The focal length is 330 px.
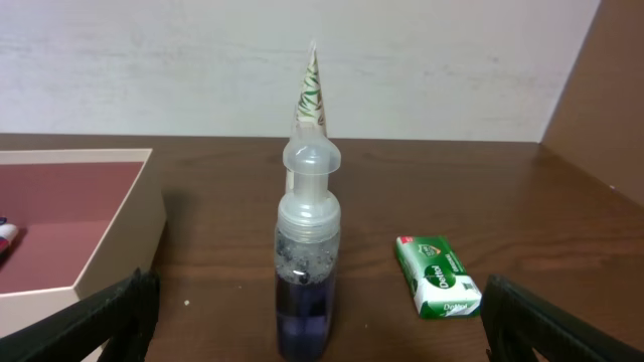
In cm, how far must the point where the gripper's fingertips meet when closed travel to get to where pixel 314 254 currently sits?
10.0

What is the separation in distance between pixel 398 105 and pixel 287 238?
1.572 ft

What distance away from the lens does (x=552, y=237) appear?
40.2 centimetres

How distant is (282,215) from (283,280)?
1.78 inches

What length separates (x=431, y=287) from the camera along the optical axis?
285 mm

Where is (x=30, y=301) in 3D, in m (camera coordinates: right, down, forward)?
(-0.158, 0.067, 0.177)

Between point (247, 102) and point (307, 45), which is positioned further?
point (247, 102)

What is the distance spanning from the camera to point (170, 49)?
515 millimetres

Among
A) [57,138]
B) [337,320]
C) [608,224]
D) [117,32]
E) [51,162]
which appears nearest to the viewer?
[337,320]

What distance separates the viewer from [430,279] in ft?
0.958

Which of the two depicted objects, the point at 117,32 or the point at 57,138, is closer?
the point at 117,32

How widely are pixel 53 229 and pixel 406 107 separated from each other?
1.816 ft

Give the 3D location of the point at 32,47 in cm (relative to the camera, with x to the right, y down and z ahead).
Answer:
(-43.6, -20.1, 49.3)

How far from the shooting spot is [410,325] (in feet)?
0.926

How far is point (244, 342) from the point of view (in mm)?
259

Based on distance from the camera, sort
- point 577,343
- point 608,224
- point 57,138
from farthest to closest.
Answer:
1. point 57,138
2. point 608,224
3. point 577,343

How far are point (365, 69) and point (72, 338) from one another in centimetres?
56.3

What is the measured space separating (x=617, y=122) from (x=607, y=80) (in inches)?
2.89

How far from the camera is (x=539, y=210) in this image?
45.6 centimetres

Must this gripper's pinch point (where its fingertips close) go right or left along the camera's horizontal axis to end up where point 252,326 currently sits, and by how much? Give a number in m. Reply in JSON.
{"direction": "left", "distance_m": 0.056}

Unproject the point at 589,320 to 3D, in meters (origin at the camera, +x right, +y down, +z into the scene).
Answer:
(0.249, 0.130, 0.298)

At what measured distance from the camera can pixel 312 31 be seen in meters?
0.523

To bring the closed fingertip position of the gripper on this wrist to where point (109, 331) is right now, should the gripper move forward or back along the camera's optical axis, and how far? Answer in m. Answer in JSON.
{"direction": "back", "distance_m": 0.021}

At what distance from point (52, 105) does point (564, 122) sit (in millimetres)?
922

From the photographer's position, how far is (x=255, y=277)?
1.047 ft

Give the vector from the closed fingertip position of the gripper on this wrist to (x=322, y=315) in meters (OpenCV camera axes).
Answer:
(0.003, 0.060, 0.132)

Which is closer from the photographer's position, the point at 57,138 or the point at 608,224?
the point at 608,224
